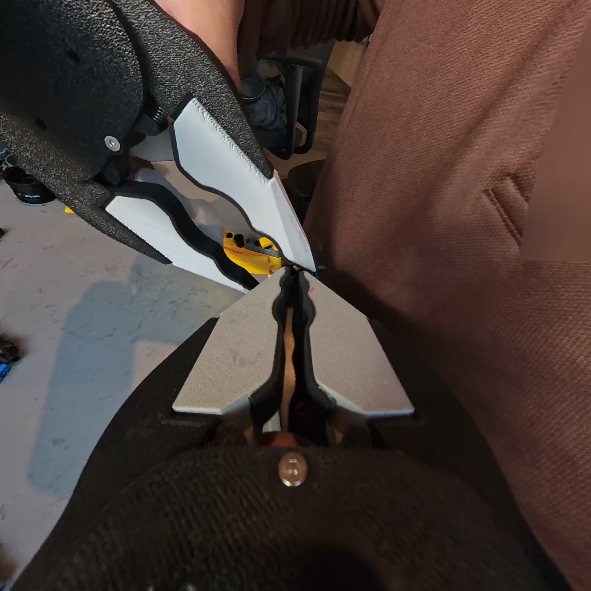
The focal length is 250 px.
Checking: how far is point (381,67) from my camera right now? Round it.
16 cm

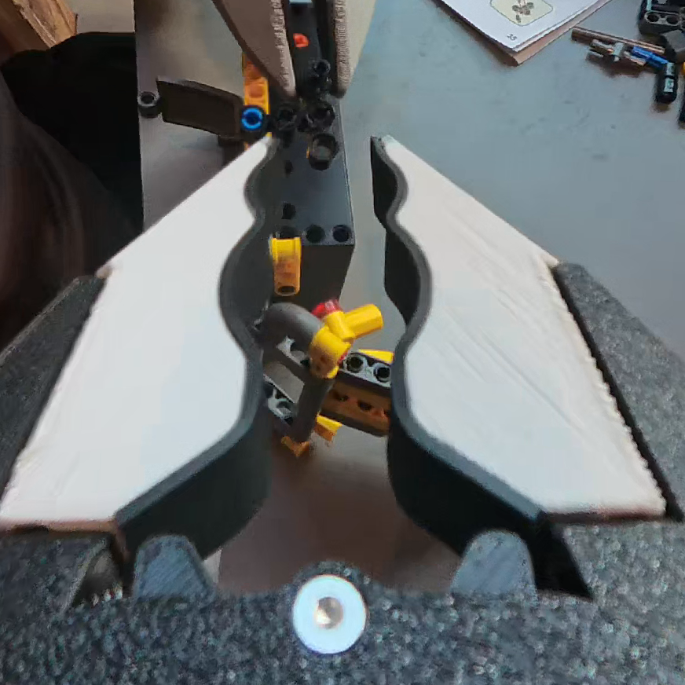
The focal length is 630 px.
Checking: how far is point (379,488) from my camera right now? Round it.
23 cm

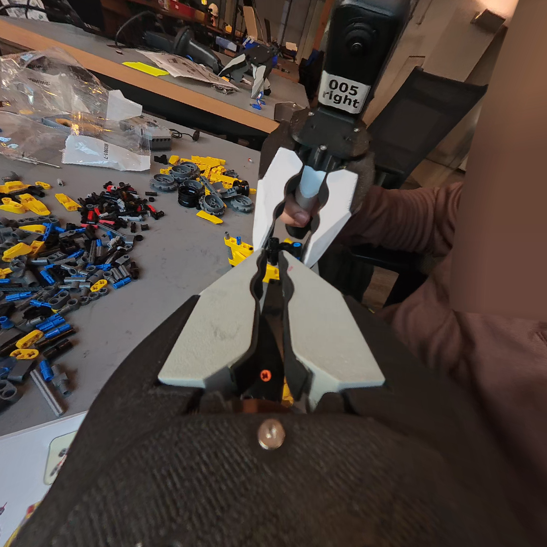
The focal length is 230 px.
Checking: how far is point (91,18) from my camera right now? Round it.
63 cm

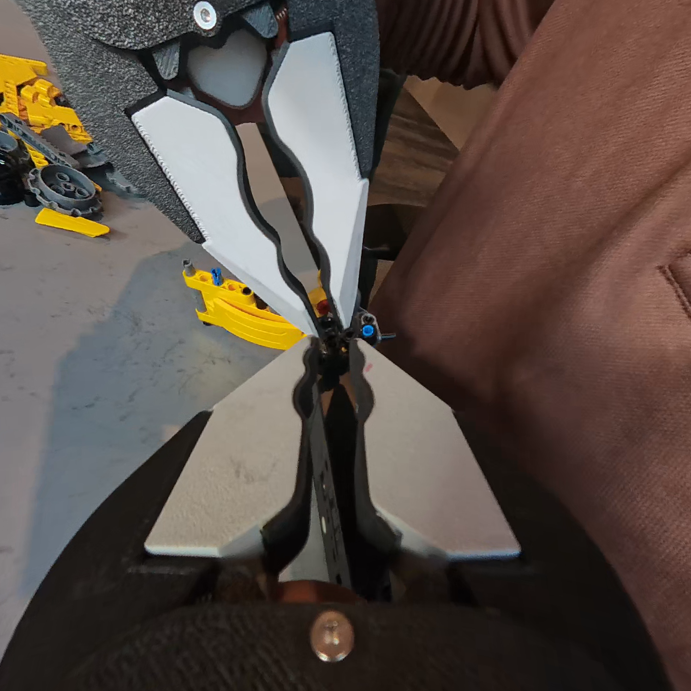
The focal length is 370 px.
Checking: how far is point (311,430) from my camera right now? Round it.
18 cm

